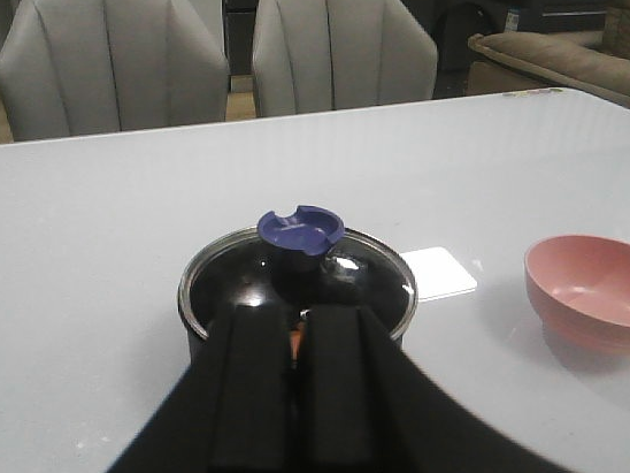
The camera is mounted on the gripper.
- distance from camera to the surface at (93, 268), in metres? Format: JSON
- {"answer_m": 0.574}
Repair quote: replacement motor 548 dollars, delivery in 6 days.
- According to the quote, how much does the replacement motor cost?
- The replacement motor costs 548 dollars.
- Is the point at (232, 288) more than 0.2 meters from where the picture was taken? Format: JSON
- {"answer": true}
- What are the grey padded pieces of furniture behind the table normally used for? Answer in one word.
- Sitting
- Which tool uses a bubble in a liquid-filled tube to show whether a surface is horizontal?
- A spirit level uses a bubble to show whether a surface is horizontal.
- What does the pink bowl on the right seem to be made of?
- It seems to be made of plastic.
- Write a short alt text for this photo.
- A dark round container and a pink bowl sit on a white table with grey chairs behind it.
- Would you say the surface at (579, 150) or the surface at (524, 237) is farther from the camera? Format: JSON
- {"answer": "surface at (579, 150)"}
